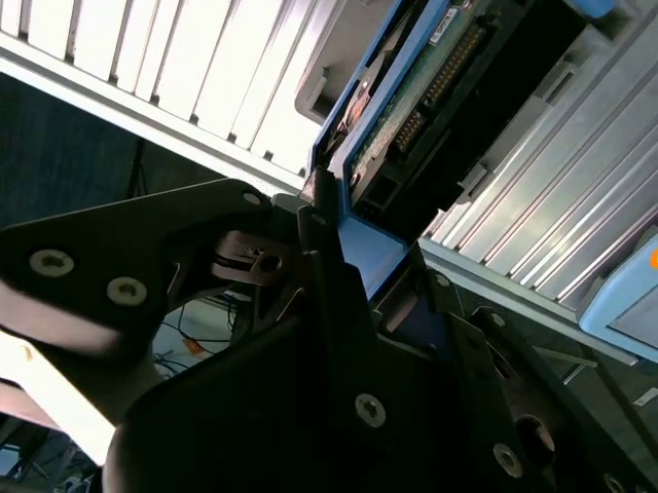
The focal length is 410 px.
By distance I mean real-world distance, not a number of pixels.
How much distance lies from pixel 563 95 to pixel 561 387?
36.3 centimetres

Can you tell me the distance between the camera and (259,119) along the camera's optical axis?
0.397m

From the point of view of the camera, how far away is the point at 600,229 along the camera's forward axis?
45.5 cm

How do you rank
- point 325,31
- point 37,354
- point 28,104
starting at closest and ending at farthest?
point 37,354 < point 325,31 < point 28,104

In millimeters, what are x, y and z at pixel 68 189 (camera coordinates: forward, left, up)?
(1333, 857, 178)

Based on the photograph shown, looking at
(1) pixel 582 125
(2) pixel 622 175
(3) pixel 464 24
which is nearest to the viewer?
(3) pixel 464 24

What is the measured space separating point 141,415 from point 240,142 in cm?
37.9

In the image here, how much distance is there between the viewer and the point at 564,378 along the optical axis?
5.226 feet

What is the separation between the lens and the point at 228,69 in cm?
37.3

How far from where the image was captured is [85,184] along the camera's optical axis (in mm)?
1321

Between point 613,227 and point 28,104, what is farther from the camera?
point 28,104

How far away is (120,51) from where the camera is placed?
0.366 m

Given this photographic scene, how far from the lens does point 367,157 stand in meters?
0.148

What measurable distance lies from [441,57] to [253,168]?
0.328m

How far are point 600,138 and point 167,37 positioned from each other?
1.386 ft

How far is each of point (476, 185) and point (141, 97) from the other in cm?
33.4

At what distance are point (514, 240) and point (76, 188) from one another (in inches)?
53.72

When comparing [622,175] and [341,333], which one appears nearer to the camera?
[341,333]

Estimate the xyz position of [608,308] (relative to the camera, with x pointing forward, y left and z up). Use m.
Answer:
(0.460, -0.320, -0.075)

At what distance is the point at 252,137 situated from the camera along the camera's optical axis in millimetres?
406

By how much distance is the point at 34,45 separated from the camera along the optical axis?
366 millimetres

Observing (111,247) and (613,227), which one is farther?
(613,227)

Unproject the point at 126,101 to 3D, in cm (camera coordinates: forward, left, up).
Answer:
(38.8, 19.3, 13.7)
